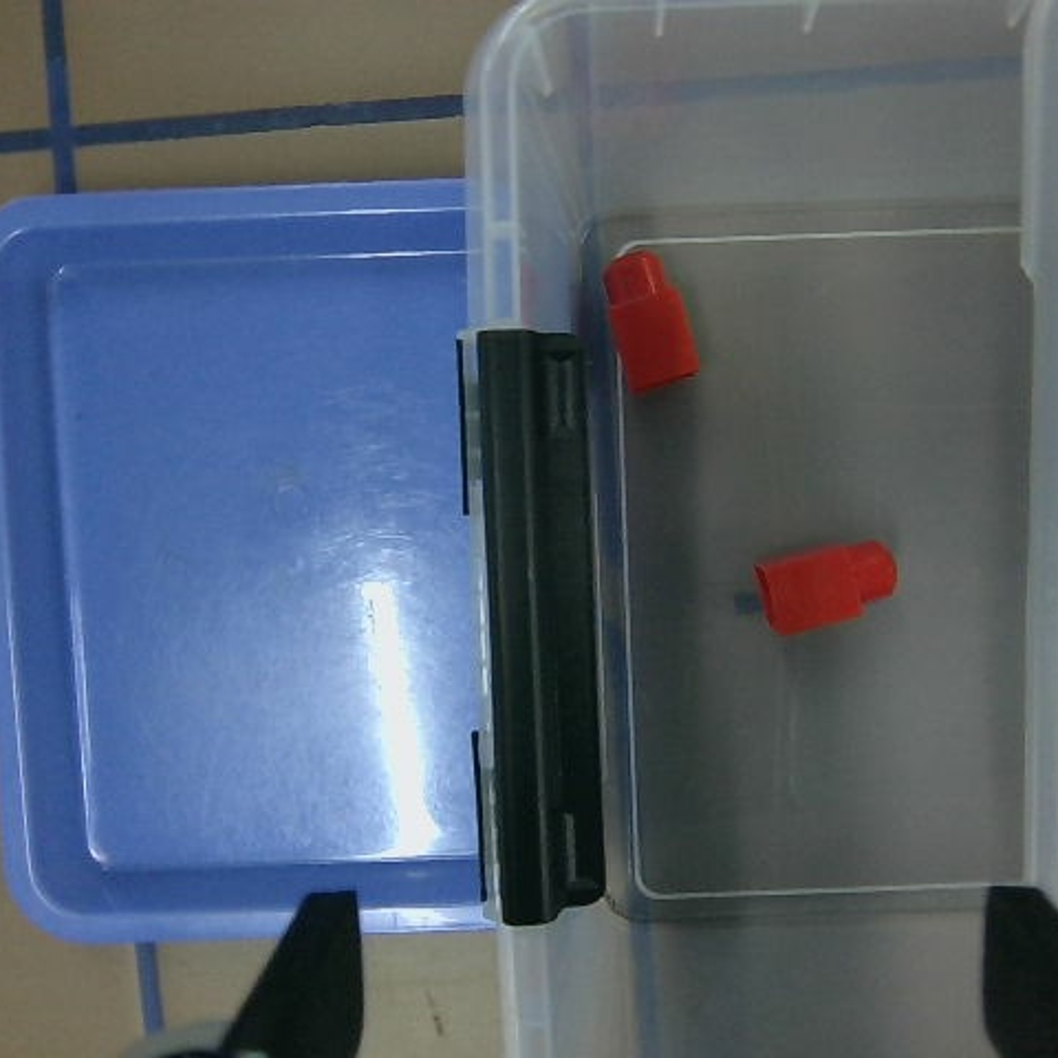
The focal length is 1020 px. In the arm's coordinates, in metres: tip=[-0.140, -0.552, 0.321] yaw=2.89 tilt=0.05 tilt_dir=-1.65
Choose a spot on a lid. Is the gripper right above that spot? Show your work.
Lid: pixel (223, 530)
Where the gripper would land: (632, 620)
Error right in the image ≈ -0.189 m
Error up in the image ≈ 0.044 m
Image right, in the arm's axes = (cos(yaw), sin(yaw)) = (cos(2.89), sin(2.89)) = (-0.969, 0.249)
Image up, in the arm's axes = (-sin(yaw), cos(yaw)) = (-0.249, -0.969)
Move = error right × image right + error up × image up = -0.189 × (-0.969, 0.249) + 0.044 × (-0.249, -0.969) = (0.172, -0.090) m
New position = tip + move = (-0.140, -0.552) + (0.172, -0.090) = (0.032, -0.642) m
Length of the move = √(0.172² + (-0.090)²) = 0.194 m
Lined up (within 0.02 m)? 0.194 ≥ 0.02, so no
